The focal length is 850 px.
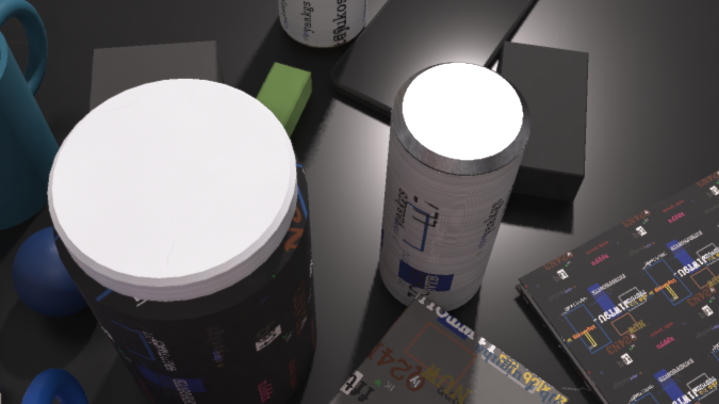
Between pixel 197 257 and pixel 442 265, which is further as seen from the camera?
pixel 442 265

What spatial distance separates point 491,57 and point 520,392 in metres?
0.209

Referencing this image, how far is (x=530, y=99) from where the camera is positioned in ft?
1.501

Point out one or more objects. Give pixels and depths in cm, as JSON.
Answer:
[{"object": "jar", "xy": [192, 246], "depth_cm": 26.8}, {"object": "phone", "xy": [442, 15], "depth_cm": 51.1}, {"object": "can", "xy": [448, 179], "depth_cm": 31.2}]

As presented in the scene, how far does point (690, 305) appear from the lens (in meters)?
0.416

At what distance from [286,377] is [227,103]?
13.1cm

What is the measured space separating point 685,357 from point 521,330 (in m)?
0.077

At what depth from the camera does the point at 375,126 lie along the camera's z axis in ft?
1.570

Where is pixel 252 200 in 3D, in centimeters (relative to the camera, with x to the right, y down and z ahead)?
(-3.5, 0.0, 27.7)

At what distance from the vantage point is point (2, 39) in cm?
38.8

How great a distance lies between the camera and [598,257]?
42.8cm

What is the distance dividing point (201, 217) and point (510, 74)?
0.810ft

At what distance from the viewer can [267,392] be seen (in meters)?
0.364

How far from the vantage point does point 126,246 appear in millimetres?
267

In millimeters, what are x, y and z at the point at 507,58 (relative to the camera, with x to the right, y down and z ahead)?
(83, -80, 472)

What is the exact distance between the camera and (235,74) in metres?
0.496
